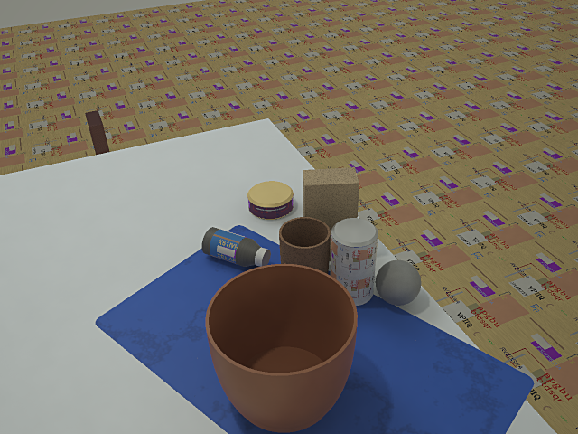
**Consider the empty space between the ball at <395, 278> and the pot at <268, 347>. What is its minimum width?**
About 116 millimetres

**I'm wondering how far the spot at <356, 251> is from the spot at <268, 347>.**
About 178 millimetres

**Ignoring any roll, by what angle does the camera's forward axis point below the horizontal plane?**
About 36°

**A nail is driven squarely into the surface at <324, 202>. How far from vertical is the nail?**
About 90°

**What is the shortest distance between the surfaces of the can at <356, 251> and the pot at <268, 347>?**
About 79 millimetres

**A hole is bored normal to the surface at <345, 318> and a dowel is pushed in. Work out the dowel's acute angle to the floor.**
About 2°

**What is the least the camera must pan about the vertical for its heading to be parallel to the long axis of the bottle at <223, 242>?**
About 62°

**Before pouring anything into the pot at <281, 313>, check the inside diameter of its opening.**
About 167 millimetres

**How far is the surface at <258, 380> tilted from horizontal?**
About 90°

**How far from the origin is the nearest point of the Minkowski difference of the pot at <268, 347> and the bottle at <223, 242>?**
About 139 millimetres

